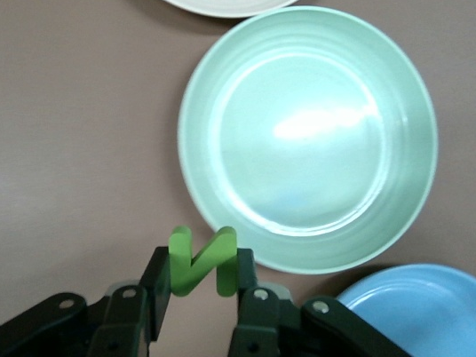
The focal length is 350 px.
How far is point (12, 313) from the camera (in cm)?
24.2
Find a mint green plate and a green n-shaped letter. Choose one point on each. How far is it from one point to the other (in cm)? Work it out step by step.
Mint green plate: pixel (307, 130), depth ≈ 27.5 cm
Green n-shaped letter: pixel (218, 255), depth ≈ 14.7 cm
Offset in the image plane ≈ 9.1 cm
Depth offset = 27.5 - 14.7 = 12.8 cm
Distance = sqrt(offset in the image plane^2 + depth offset^2) = sqrt(9.1^2 + 12.8^2) = 15.7 cm
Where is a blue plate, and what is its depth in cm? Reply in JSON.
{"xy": [438, 312], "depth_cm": 27.5}
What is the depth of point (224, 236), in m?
0.146
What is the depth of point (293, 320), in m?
0.111
